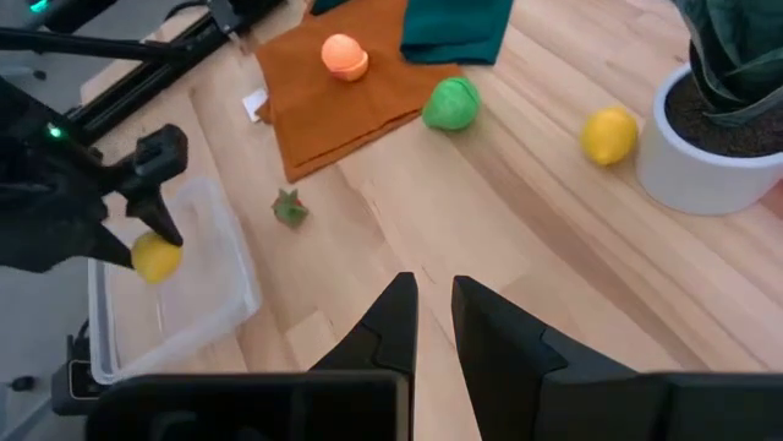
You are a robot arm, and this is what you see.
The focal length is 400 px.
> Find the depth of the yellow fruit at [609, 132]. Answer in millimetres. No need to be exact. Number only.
324
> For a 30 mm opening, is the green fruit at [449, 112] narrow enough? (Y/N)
N
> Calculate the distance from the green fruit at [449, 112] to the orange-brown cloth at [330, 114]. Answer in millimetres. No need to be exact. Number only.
163
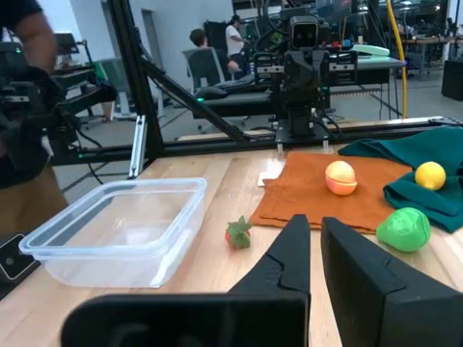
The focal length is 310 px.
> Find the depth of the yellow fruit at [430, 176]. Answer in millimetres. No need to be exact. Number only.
477
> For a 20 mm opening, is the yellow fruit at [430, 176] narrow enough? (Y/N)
N
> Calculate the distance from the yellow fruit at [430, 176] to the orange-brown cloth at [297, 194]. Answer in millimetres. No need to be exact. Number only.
206
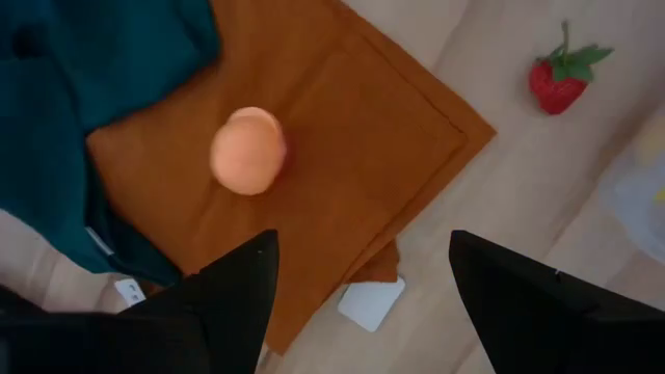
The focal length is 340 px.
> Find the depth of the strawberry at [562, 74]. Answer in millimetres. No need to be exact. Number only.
195
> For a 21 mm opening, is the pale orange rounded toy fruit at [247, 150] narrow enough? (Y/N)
N
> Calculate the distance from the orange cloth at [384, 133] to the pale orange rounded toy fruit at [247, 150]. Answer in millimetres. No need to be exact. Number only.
96
